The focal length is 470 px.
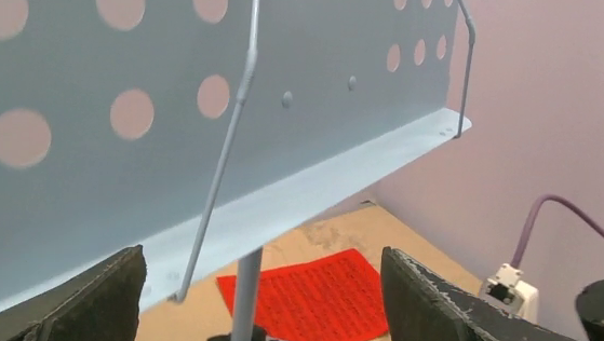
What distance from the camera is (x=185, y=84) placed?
0.651ft

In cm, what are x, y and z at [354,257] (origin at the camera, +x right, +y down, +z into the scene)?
(10.6, 17.6, 93.9)

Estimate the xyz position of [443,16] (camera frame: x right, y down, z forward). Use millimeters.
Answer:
(118, -129, 395)

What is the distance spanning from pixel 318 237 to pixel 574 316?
0.495 metres

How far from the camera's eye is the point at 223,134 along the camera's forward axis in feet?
0.734

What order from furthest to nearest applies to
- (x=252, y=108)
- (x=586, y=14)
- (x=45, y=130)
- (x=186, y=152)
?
(x=586, y=14)
(x=252, y=108)
(x=186, y=152)
(x=45, y=130)

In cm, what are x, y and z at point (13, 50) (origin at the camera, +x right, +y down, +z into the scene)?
(-9.0, -3.8, 14.2)

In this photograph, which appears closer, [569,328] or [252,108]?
[252,108]

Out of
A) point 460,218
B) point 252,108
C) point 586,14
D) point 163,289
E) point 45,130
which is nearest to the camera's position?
point 45,130

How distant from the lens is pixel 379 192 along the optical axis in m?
1.188

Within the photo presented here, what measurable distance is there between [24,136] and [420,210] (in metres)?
1.011

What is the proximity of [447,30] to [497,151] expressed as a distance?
55.8 centimetres

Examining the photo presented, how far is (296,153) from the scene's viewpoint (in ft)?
0.916

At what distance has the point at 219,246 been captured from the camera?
0.702 feet

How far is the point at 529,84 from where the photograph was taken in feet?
2.722

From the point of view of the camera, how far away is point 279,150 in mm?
265

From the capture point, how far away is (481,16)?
34.73 inches

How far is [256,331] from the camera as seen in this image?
0.438 metres

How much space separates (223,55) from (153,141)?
0.167 ft

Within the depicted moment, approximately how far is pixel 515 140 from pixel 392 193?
0.353m

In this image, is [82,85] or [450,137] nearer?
[82,85]

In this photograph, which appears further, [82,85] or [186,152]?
[186,152]

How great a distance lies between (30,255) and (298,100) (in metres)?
0.157
